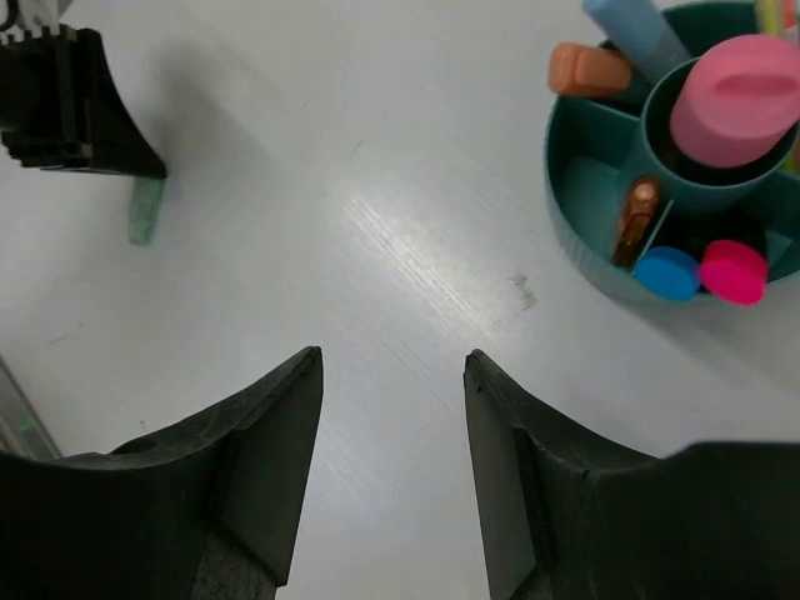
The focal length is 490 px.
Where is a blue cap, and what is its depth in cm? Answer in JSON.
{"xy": [668, 271], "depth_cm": 20.6}
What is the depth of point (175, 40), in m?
0.457
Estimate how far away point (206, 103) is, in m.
0.438
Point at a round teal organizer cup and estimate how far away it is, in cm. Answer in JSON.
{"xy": [604, 144], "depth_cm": 28.4}
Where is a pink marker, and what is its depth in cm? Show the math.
Pixel: (738, 105)
Opposite edges: (735, 38), (735, 166)
Apparent size = 166 - 38 = 128 px
Physical size ~ 4.8 cm
Distance from the camera = focal length * physical size / apparent size = 490 * 4.8 / 128 = 18.4 cm
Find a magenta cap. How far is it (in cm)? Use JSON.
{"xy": [734, 271], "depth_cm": 20.4}
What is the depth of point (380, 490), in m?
0.352
